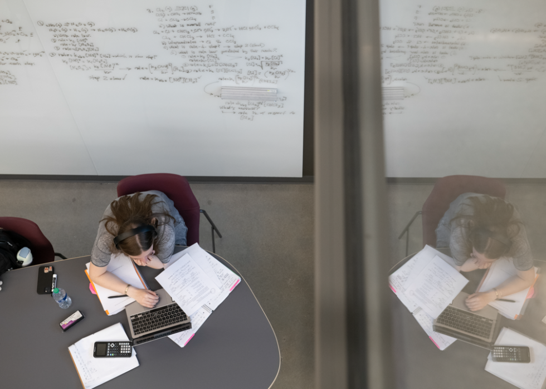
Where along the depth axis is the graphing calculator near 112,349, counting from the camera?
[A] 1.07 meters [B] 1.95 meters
[B] 1.95 meters
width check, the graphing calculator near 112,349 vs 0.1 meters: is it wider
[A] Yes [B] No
[B] No
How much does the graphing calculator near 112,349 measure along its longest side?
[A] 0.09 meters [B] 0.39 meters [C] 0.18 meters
[C] 0.18 meters
